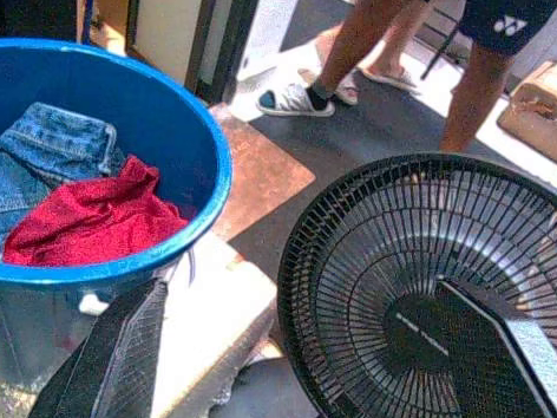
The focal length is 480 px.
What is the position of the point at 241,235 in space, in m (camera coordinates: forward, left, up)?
(1.122, 0.088, -0.064)

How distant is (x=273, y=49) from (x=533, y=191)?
1.204m

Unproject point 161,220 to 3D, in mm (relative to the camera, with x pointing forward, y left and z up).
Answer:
(538, 133, -13)

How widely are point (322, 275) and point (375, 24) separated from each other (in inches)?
38.54

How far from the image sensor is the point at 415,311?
18.33 inches

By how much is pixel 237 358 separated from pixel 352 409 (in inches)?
10.25

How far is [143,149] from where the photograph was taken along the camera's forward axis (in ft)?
1.894

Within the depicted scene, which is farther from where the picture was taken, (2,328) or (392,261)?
(392,261)

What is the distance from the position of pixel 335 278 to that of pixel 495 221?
0.170 m

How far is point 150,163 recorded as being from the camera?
0.582 m

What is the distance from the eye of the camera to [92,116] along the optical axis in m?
0.562

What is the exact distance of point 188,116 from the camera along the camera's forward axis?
0.525m

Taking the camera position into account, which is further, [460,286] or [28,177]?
[28,177]

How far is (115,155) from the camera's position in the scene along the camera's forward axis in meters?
0.566

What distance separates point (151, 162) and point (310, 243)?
8.57 inches

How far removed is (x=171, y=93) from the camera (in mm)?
531

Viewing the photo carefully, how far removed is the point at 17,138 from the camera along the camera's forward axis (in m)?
0.513

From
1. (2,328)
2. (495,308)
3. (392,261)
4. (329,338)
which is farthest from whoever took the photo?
(329,338)

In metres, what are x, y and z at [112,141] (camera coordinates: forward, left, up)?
(0.547, 0.190, 0.077)

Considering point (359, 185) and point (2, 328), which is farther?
point (359, 185)

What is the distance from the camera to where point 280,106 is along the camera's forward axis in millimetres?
1484

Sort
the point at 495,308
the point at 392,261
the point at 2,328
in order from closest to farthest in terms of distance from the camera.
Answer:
the point at 495,308, the point at 2,328, the point at 392,261

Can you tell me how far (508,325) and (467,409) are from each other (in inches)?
0.94
